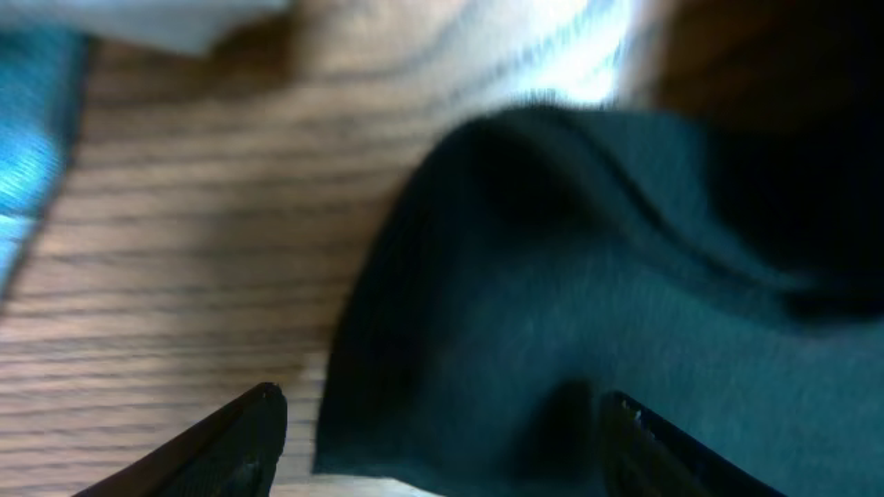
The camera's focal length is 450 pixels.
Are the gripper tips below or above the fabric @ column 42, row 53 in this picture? below
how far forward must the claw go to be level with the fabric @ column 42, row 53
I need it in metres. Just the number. 0.030
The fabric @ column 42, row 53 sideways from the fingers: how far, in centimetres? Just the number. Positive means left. +8.2
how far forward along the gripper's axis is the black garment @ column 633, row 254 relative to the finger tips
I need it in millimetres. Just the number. 20
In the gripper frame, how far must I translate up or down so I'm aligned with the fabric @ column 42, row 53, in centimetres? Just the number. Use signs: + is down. -6.8
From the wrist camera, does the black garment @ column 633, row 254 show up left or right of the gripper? right
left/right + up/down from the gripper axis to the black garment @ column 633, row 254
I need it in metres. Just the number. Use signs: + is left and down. (-0.044, -0.027)
